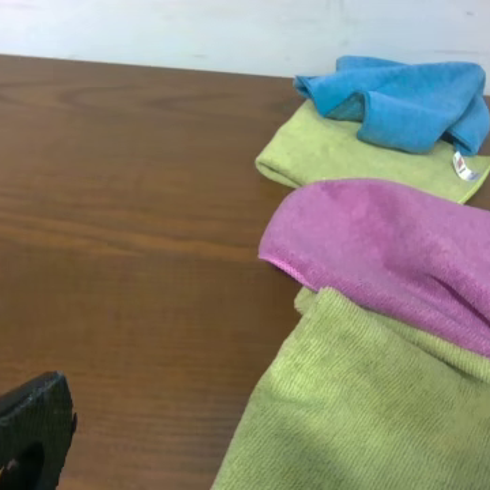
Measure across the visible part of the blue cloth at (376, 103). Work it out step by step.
Real size ≈ 19.1 cm
Endpoints: (313, 100), (487, 110)
Apparent size = √((487 - 313)² + (110 - 100)²) = 174 px
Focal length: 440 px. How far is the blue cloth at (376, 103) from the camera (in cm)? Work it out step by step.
Distance = focal length · real size / apparent size = 440 · 19.1 / 174 = 48.3 cm
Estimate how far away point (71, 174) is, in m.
0.392
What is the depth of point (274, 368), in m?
0.243
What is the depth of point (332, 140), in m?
0.430
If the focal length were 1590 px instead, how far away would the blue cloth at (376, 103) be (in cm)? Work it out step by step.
Distance = focal length · real size / apparent size = 1590 · 19.1 / 174 = 174.5 cm
